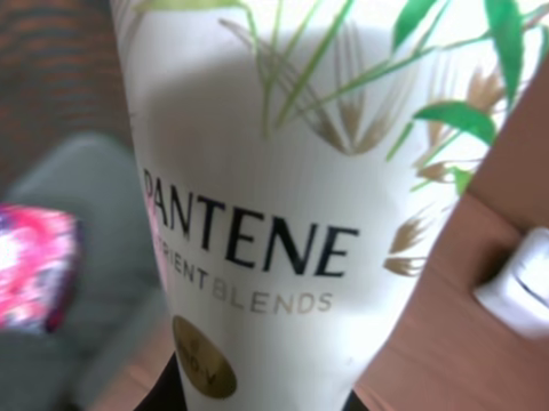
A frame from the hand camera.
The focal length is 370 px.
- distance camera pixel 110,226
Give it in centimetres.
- 46.7 cm
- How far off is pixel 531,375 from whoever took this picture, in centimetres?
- 58.4 cm
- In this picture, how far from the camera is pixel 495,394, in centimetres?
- 55.8 cm
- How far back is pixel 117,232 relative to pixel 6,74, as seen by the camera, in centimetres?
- 11.4 cm
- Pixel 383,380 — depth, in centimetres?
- 52.1 cm
